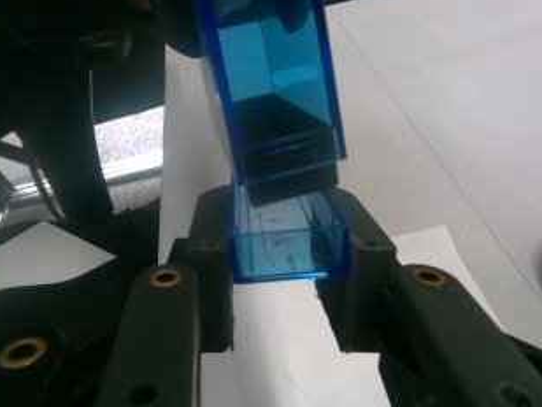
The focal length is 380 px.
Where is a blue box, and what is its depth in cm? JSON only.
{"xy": [290, 235], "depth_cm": 8.0}
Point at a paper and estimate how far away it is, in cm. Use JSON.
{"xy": [44, 257], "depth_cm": 29.6}
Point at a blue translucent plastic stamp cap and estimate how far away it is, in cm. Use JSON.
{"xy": [285, 123], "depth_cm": 8.3}
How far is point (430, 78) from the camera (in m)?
0.320
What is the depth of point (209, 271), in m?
0.077
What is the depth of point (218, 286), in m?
0.078
